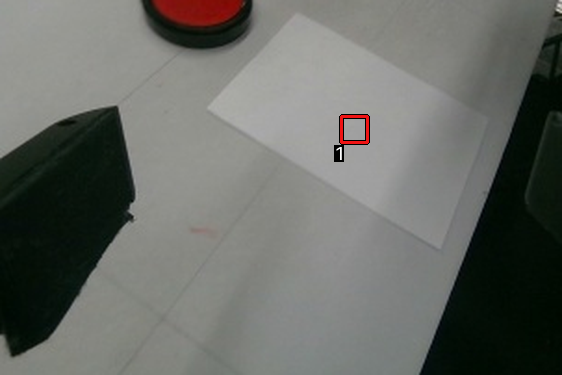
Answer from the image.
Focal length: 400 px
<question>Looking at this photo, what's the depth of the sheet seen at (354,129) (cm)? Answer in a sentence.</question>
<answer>The image puts the sheet seen at (354,129) at a depth of 24.0 centimetres.</answer>
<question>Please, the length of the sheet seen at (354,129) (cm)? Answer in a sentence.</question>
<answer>A ruler laid along the sheet seen at (354,129) would read about 14.9 centimetres.</answer>
